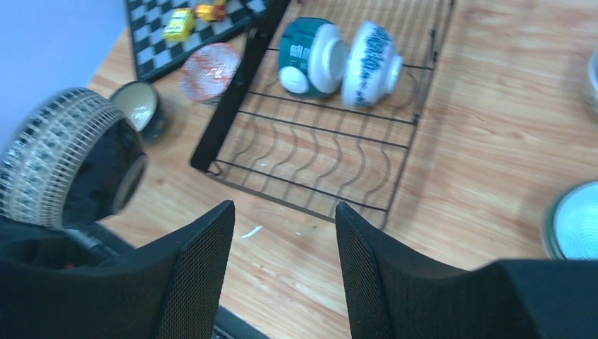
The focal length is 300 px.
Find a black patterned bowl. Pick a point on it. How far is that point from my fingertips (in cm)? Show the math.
Where the fingertips would meet: pixel (284, 207), depth ≈ 14.9 cm
Black patterned bowl: pixel (75, 159), depth ≈ 20.0 cm
Forward = object depth - fingertip depth = 20.0 - 14.9 = 5.1 cm
Right of the fingertips ≈ -14.1 cm
Down from the fingertips ≈ -2.5 cm
Straight-line distance = sqrt(forward^2 + right^2 + down^2) = sqrt(5.1^2 + (-14.1)^2 + (-2.5)^2) = 15.2 cm
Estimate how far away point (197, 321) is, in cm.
9.3
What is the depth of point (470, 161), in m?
0.40
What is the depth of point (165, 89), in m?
0.62
